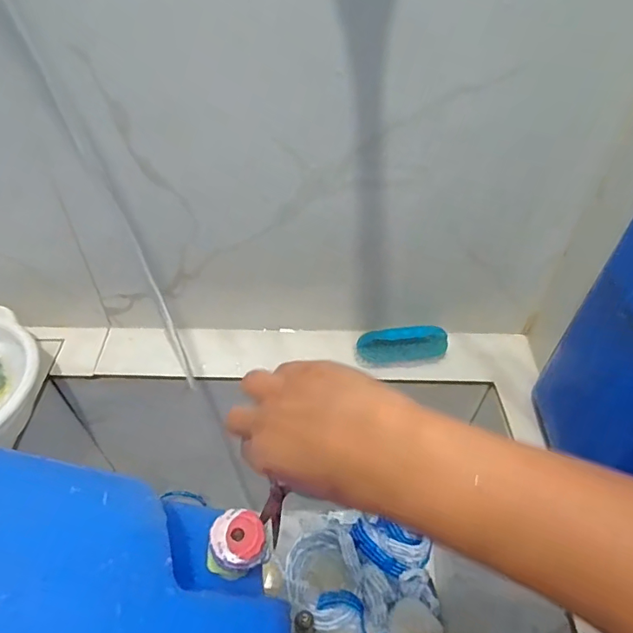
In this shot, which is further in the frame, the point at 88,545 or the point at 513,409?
the point at 513,409

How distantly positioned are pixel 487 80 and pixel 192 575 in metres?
0.490

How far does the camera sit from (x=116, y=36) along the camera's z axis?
438 millimetres

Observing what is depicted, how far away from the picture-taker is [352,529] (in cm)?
84.6

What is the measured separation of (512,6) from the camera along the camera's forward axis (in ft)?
1.353

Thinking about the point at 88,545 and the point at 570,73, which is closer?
the point at 88,545

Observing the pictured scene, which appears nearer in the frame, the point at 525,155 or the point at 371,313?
the point at 525,155

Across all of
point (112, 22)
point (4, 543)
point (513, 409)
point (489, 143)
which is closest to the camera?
point (4, 543)

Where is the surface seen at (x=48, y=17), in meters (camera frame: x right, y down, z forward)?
(-0.228, -0.254, 0.412)

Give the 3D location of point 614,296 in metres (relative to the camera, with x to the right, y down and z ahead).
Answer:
(0.270, -0.018, 0.438)

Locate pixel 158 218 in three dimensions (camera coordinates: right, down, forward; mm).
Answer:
(-188, -117, 574)

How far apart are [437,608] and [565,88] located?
76.7 centimetres

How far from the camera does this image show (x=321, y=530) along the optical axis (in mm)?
872

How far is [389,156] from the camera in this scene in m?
0.504

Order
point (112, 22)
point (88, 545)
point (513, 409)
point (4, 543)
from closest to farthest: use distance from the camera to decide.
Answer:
1. point (4, 543)
2. point (88, 545)
3. point (112, 22)
4. point (513, 409)

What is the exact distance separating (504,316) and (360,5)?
42.8cm

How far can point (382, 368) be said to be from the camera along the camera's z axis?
2.121 feet

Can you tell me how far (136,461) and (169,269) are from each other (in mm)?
350

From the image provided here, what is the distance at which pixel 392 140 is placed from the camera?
0.492 metres

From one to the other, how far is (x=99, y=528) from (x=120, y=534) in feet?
0.042

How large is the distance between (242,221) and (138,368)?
261 millimetres

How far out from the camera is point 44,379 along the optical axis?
620 mm

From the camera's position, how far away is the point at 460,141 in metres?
0.498
